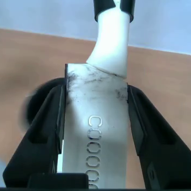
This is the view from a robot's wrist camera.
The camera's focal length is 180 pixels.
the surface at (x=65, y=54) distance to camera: 778 millimetres.
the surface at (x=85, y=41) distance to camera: 826 millimetres.
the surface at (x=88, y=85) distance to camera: 140 millimetres.
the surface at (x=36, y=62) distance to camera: 774 millimetres.
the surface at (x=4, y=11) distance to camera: 957 millimetres.
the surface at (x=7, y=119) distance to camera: 574 millimetres.
